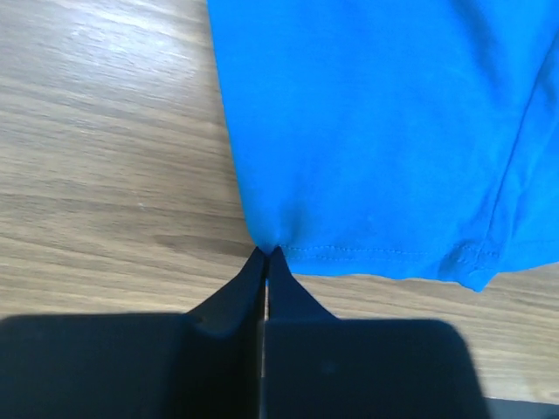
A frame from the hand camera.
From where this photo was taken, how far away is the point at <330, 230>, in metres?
Approx. 0.141 metres.
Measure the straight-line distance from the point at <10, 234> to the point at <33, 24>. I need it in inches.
Approx. 3.4 inches.
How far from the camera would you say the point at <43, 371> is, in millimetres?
Approx. 31 millimetres.
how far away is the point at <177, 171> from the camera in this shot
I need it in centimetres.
Approx. 12.3 centimetres.
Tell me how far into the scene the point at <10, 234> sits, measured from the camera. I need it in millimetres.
Approx. 137 millimetres.
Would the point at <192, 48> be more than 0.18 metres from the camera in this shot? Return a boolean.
False
